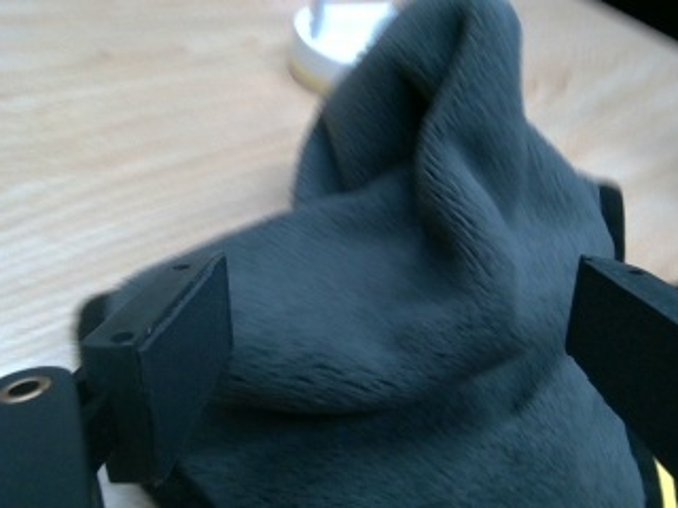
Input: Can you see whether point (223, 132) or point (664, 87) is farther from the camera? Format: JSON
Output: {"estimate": "point (664, 87)"}
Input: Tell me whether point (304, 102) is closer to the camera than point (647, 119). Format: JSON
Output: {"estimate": true}
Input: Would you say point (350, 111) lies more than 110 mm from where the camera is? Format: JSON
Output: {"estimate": true}
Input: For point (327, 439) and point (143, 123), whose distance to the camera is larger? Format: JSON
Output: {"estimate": "point (143, 123)"}
